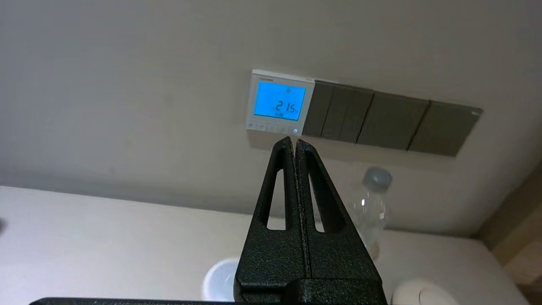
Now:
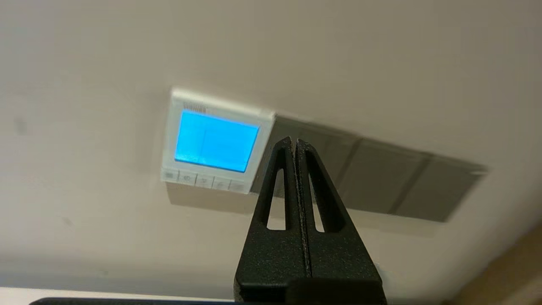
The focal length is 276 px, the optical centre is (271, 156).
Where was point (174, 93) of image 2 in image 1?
[253, 72]
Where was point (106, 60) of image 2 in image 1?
[215, 56]
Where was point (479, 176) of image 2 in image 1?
[478, 116]
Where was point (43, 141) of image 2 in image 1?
[179, 108]
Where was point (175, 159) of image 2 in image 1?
[254, 114]
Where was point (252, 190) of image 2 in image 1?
[303, 134]
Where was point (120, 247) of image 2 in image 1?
[218, 179]
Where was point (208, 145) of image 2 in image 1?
[274, 103]
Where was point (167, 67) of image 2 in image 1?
[248, 57]
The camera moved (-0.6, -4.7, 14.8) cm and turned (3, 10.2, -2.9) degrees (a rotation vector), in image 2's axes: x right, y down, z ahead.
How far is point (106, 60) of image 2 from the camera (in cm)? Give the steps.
In image 1: (215, 56)
Lens distortion: small
Without the rotation = (215, 56) rotated by (-3, -10.2, 2.9) degrees = (168, 63)
Disparity in x = 168 - 106 = 62 px
Pixels from centre = 168 - 271 = -103 px
Depth = (focal length · move right - pixels from centre · move ahead) / disparity = (276 · (-0.6) - (-103) · 14.8) / 62 = (-165.6 - (-1524.4)) / 62 = 1358.8 / 62 = 21.9 cm
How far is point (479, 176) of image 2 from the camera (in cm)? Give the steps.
In image 1: (478, 116)
Lens distortion: small
Without the rotation = (478, 116) rotated by (-3, -10.2, 2.9) degrees = (410, 142)
Disparity in x = 410 - 479 = -69 px
Pixels from centre = 410 - 271 = 139 px
Depth = (focal length · move right - pixels from centre · move ahead) / disparity = (276 · (-0.6) - 139 · 14.8) / (-69) = (-165.6 - 2057.2) / (-69) = -2222.8 / (-69) = 32.2 cm
